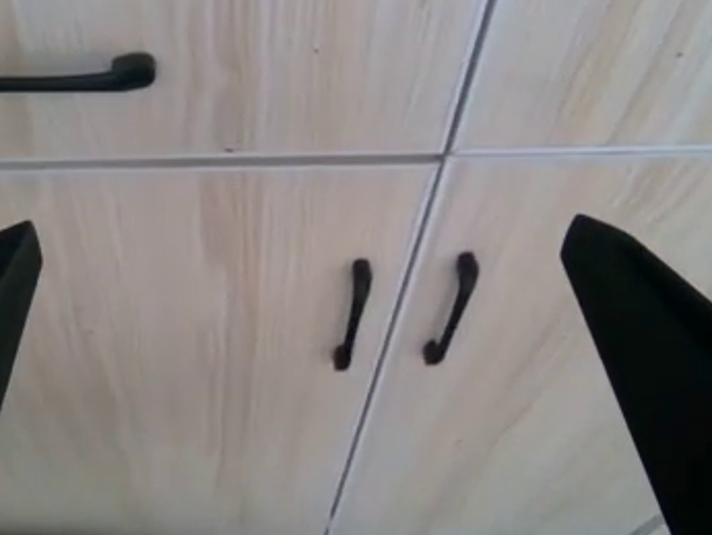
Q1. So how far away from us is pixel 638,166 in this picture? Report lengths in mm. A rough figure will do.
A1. 413

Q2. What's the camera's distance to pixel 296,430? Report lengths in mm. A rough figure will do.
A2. 640

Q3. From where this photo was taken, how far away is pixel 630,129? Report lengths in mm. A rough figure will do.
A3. 392

